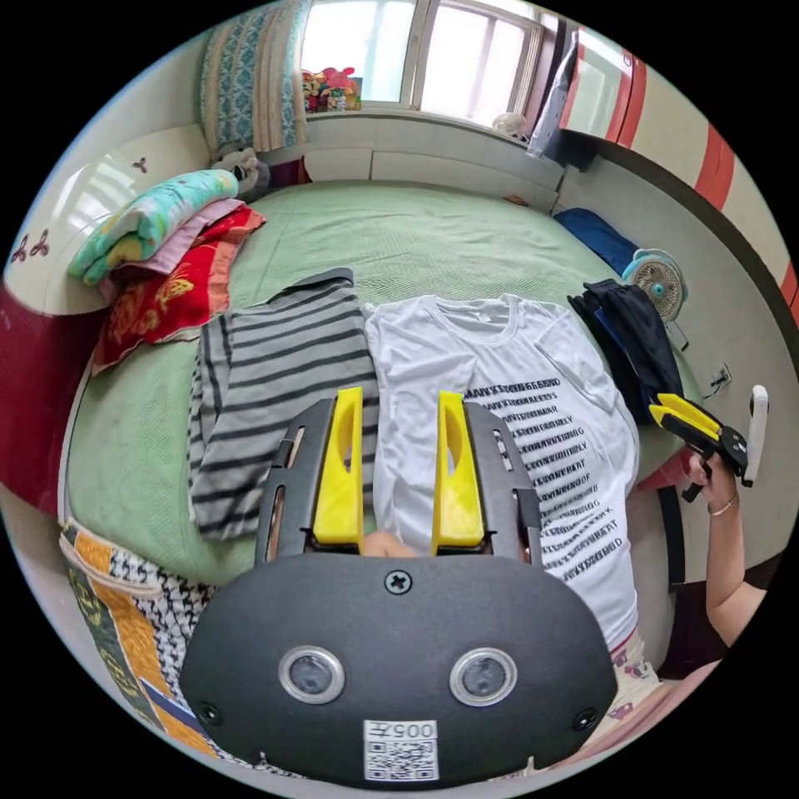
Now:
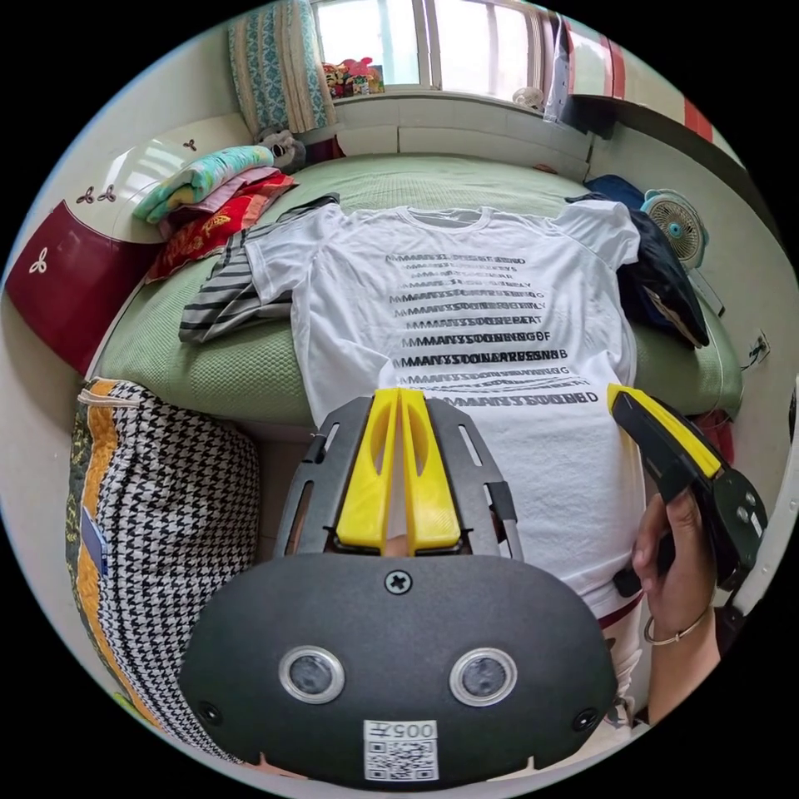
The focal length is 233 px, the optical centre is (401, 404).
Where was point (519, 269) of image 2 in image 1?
[557, 394]
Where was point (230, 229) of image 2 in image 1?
[194, 303]
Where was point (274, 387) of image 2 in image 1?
hidden
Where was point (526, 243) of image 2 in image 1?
[554, 350]
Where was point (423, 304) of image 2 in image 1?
hidden
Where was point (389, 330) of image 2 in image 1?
hidden
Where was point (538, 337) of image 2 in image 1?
[579, 480]
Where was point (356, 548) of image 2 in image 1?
on the gripper
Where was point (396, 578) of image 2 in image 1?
on the gripper
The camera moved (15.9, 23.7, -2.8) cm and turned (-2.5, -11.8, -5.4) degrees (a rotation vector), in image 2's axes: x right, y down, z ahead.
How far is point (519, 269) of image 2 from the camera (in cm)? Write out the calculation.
Match in image 1: (557, 394)
Lens distortion: too large to triangulate
Depth ≈ 34.4 cm
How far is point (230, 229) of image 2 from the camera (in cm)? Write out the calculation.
Match in image 1: (194, 303)
Lens distortion: too large to triangulate
Depth ≈ 45.0 cm
